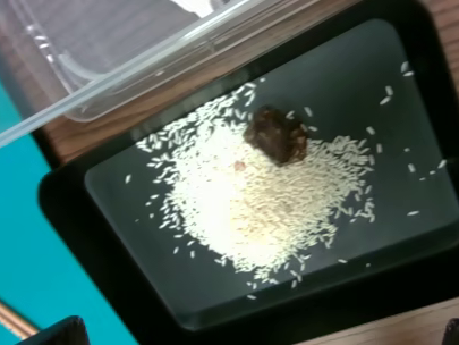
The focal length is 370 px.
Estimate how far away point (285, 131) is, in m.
0.232
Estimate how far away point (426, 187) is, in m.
0.252
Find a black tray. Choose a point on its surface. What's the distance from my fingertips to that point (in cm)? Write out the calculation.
Where the fingertips would meet: at (262, 338), depth ~ 9.5 cm
Black tray: at (426, 259), depth ~ 27.0 cm
Ahead = object depth - fingertip depth = 27.0 - 9.5 = 17.5 cm
Right of the fingertips ~ 12.1 cm
Down from the fingertips ~ 0.7 cm
Distance = sqrt(ahead**2 + right**2 + down**2) = sqrt(17.5**2 + 12.1**2 + 0.7**2) = 21.3 cm
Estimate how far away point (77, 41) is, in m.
0.243
